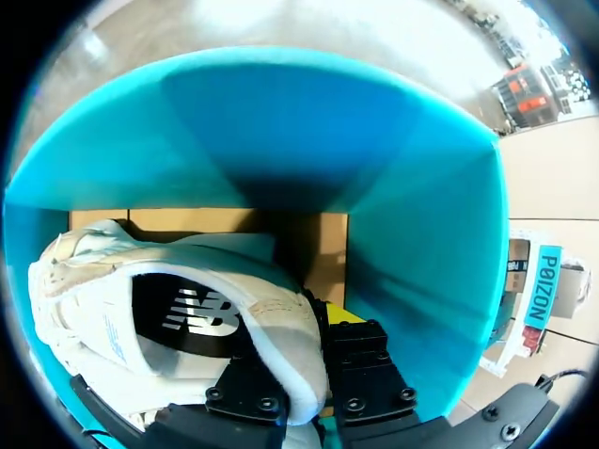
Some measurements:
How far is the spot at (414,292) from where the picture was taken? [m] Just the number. 0.080
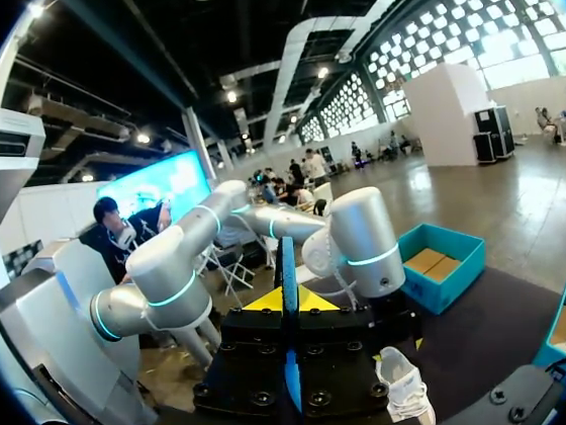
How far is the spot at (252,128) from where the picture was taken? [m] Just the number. 7.851
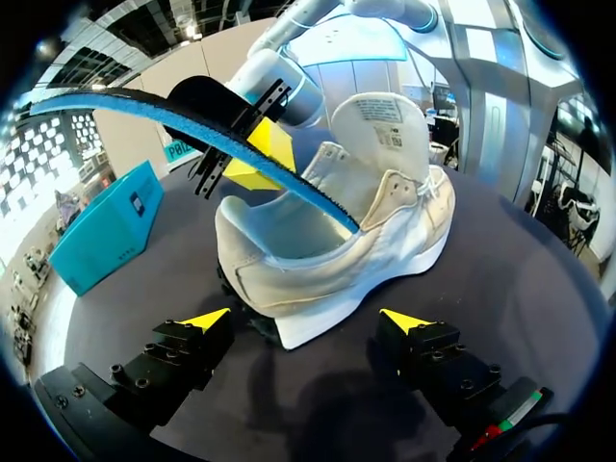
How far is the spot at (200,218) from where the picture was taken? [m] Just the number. 0.363
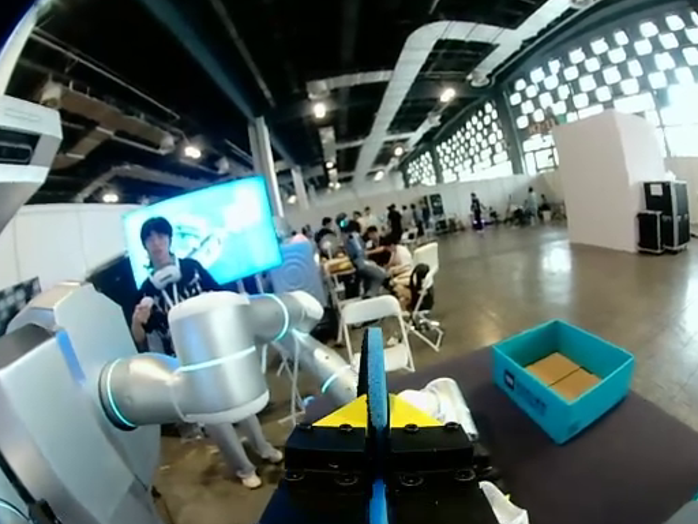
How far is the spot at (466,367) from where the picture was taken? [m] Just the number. 0.942
